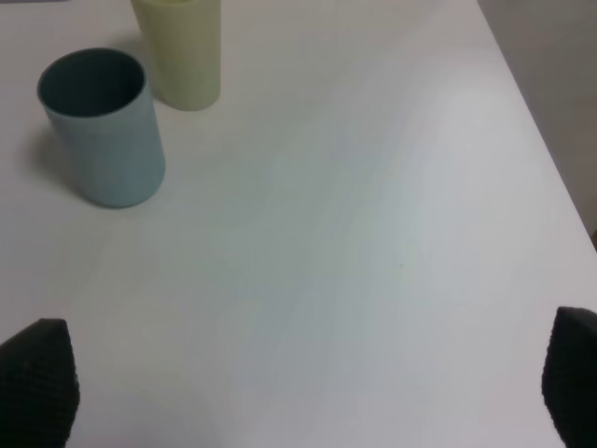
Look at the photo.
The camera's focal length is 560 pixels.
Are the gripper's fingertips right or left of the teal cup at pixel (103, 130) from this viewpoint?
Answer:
right
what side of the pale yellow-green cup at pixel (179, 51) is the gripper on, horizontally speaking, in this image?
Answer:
right
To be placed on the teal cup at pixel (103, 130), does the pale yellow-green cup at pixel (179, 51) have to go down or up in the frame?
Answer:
down
